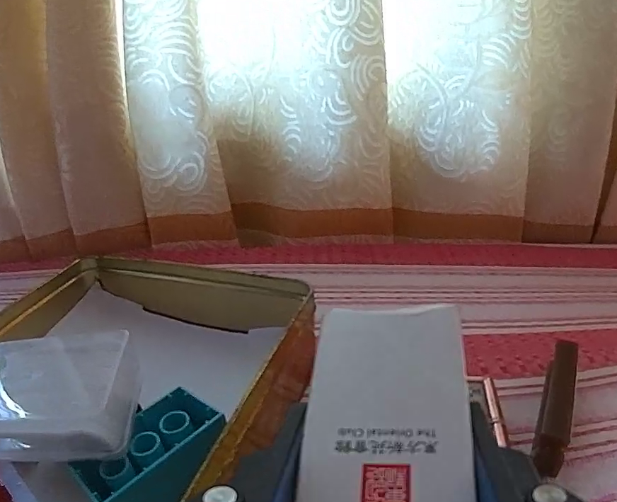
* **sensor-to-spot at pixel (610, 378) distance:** 229 millimeters
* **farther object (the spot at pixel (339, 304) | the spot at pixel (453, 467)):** the spot at pixel (339, 304)
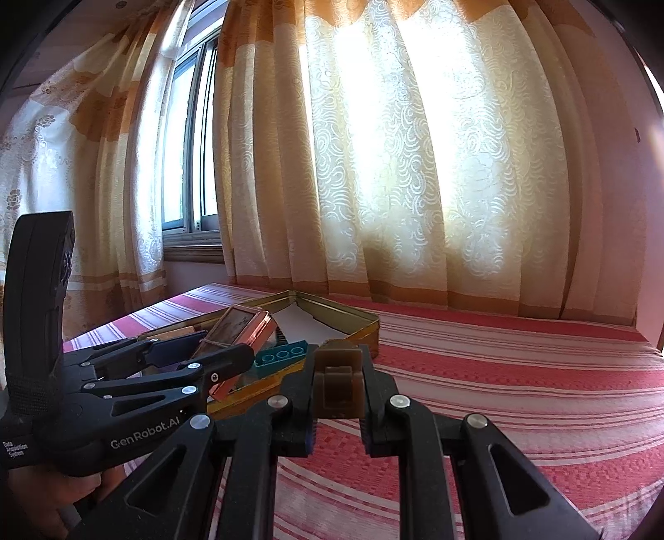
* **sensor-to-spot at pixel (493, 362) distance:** 286 millimeters
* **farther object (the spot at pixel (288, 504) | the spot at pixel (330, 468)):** the spot at pixel (330, 468)
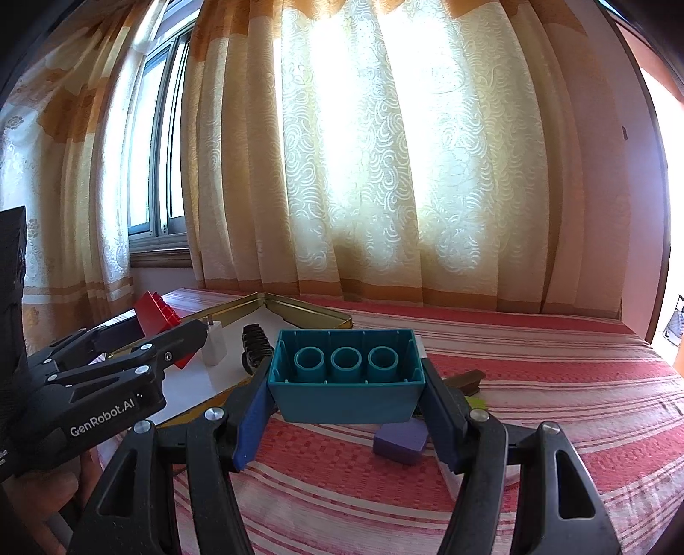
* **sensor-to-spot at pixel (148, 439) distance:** 53 millimeters
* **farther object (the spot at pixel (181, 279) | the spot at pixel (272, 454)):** the spot at pixel (181, 279)
